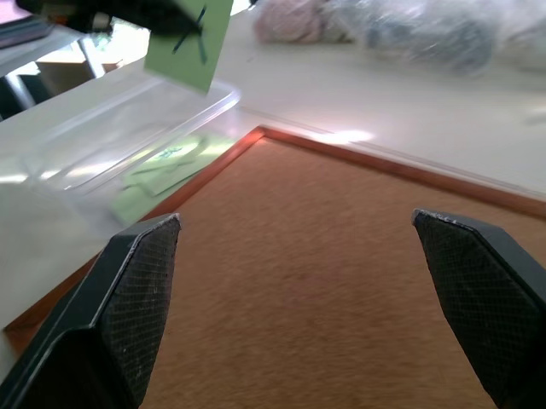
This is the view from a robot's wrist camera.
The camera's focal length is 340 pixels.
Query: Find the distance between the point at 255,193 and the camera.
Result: 0.306 m
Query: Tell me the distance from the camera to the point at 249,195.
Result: 0.305 m
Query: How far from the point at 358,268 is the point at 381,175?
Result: 0.104 m
